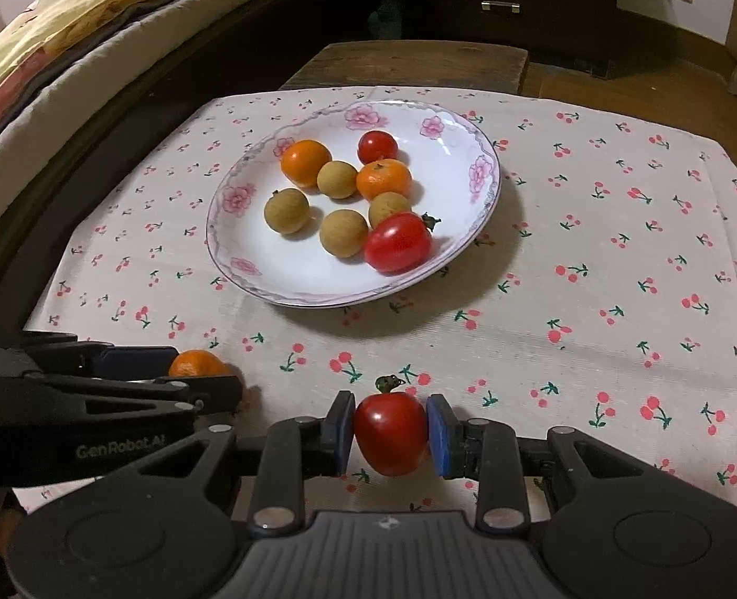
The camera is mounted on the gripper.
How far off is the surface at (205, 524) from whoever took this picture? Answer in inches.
2.0
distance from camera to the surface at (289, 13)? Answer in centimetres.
53.5
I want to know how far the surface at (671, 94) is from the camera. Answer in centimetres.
69.4
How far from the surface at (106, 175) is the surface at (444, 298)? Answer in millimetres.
387
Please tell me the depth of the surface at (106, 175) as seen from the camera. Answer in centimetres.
34.8
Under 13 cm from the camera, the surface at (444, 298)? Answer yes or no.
No
